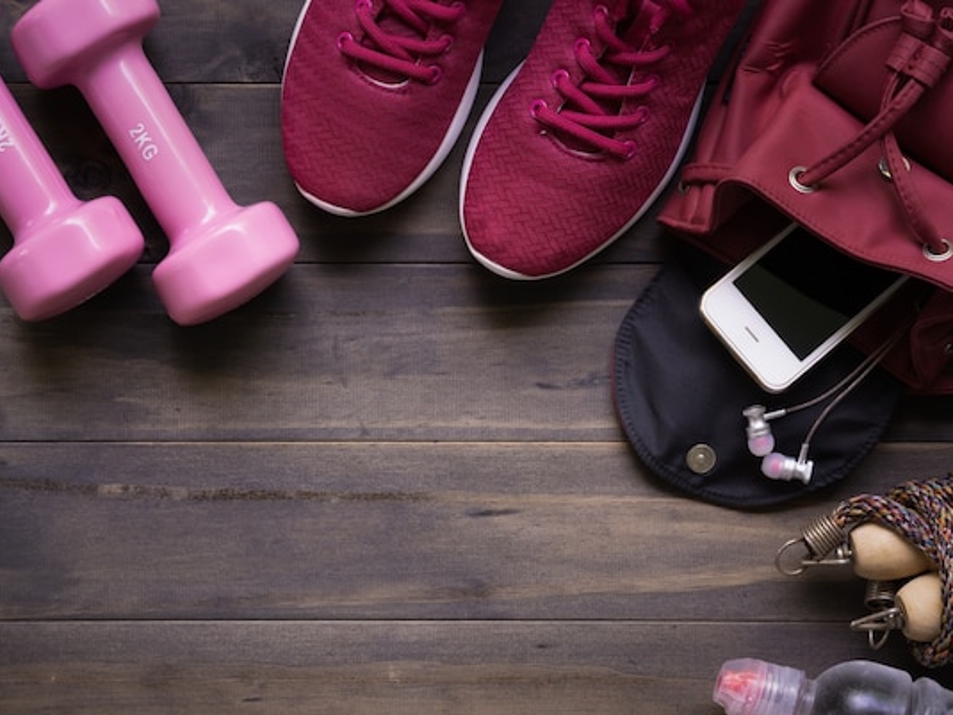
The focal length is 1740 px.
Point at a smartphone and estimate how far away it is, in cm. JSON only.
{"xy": [793, 305], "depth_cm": 89.6}
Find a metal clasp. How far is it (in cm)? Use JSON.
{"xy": [814, 548], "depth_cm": 88.6}
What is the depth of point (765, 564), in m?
0.921
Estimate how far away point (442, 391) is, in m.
0.927
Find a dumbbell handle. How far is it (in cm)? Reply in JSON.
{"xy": [154, 141], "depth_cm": 88.1}
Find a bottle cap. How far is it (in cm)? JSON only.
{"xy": [759, 694], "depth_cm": 86.7}
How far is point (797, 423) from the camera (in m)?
0.910
